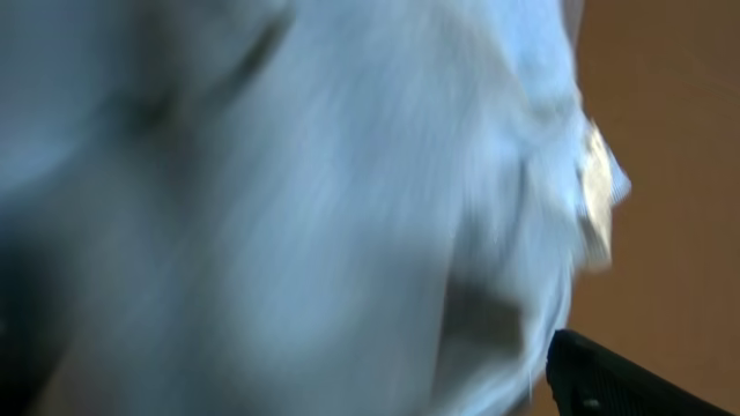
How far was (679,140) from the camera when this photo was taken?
1.036 feet

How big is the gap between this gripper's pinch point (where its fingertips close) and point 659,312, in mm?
523

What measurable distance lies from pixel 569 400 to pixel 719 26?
0.983 feet

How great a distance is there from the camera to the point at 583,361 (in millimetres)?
80

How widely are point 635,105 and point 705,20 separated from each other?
0.262 feet

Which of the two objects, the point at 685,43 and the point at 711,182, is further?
the point at 711,182

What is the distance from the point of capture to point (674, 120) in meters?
0.308

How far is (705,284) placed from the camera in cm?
39.4

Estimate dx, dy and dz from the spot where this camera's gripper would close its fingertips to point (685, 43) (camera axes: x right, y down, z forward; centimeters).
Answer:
(22.7, -15.3, 17.3)

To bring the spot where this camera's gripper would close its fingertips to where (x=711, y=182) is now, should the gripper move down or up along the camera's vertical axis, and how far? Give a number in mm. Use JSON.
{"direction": "up", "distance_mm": 57}

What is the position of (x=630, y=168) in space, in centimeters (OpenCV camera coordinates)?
(25.2, -4.0, 36.1)

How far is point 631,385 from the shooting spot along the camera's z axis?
0.066m

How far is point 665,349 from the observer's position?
48.9 centimetres

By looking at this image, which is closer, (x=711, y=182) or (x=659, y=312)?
(x=711, y=182)

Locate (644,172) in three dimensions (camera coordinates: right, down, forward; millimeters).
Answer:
(263, -35, 358)

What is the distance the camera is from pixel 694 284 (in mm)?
405

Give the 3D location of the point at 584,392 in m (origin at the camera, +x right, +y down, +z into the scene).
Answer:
(0.046, 0.040, 0.081)

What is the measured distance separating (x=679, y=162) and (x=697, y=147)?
21 millimetres

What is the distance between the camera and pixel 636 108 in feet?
1.058

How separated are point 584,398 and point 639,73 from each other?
1.043ft

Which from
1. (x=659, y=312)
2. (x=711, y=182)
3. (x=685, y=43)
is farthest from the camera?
(x=659, y=312)

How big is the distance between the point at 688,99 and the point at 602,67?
0.221 ft

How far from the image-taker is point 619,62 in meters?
0.307

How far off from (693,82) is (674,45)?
0.107 feet

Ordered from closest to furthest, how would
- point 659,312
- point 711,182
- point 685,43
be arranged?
point 685,43 → point 711,182 → point 659,312
